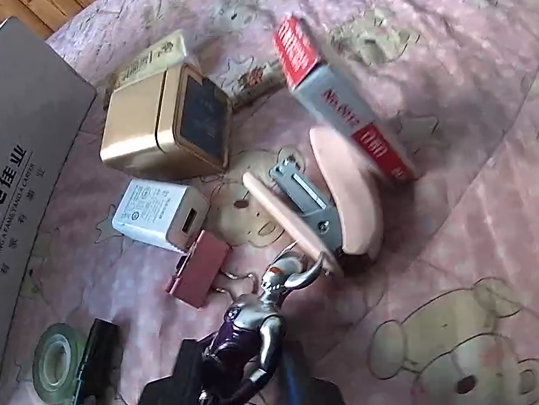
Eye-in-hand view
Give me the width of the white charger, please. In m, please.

0.031 m.

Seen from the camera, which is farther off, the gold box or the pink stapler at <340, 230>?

The gold box.

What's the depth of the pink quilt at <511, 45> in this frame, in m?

0.132 m.

